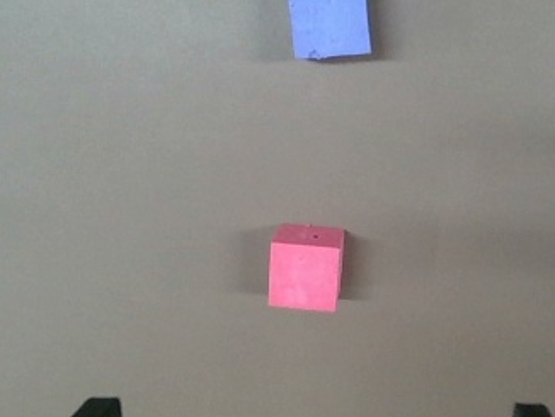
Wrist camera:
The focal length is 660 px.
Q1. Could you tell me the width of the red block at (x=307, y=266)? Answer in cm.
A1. 6

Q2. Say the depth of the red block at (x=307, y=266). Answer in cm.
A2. 57

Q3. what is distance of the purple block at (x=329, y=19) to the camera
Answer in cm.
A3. 53

